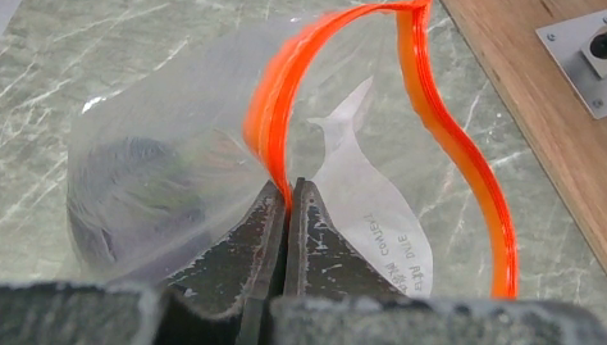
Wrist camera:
Which of these two is further from the camera: the spot at (32, 207), the spot at (310, 236)? -> spot at (32, 207)
Can you estimate how far the spot at (388, 230) is from the spot at (22, 125), in cm? Just the number. -> 28.1
Which one's further back, the spot at (22, 125) or the spot at (587, 25)? -> spot at (587, 25)
For this image, is the camera closer to the spot at (388, 230) or not, when compared with the spot at (55, 82)? Answer yes or no. -> Yes.
How far from the camera would you say the spot at (477, 232) is, in cm? Just the number. -> 42.3
Straight-line distance, the spot at (55, 82) to the spot at (477, 232), in cm? Just the number. -> 33.4
